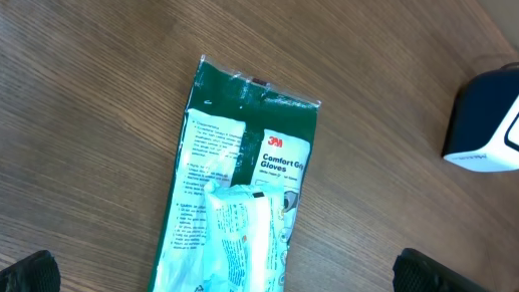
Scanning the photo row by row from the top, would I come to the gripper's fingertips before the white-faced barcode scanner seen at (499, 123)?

No.

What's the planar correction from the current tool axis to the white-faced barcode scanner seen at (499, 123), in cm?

Right: 30.0 centimetres, down: 5.5 centimetres.

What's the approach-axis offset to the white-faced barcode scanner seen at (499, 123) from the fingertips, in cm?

Approximately 26.4 centimetres.

